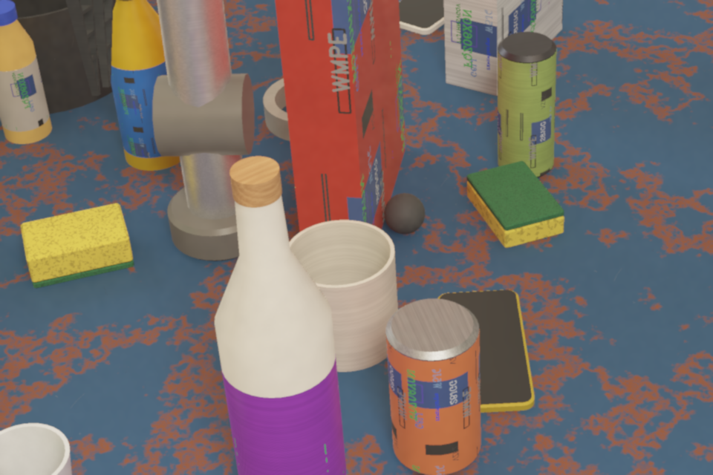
Need to know the nearer one: the mug located at 357,302 or the spot at pixel 535,48. Reply in plain English.
Of the mug located at 357,302 and the spot at pixel 535,48, the one in front from the camera's view is the mug located at 357,302.
What's the spatial distance between the spot at pixel 649,268 and the ball located at 404,213 (metres)? Reply in plain English.
The spot at pixel 649,268 and the ball located at 404,213 are 0.22 m apart.
Is the sponge located at 515,204 or the bottle located at 276,342 the nearer one? Reply in plain English.
The nearer to the camera, of the sponge located at 515,204 and the bottle located at 276,342, is the bottle.
Between the spot at pixel 485,149 and the spot at pixel 327,97, which is further from where the shot was taken? Reply in plain English.
Looking at the spot at pixel 327,97 and the spot at pixel 485,149, the one further back is the spot at pixel 485,149.
Give an estimate of the distance between the bottle located at 276,342 and the sponge located at 515,204. In metres, please. Reply in plain English.
In the real scene, the bottle located at 276,342 and the sponge located at 515,204 are separated by 0.44 m, point to point.
Guess how far the spot at pixel 649,268 is from the lens. In metres, please. Reply in plain English.
The distance from the camera to the spot at pixel 649,268 is 1.24 m.
does the camera sit more than 0.68 m from the ball located at 404,213
(Y/N)
Y
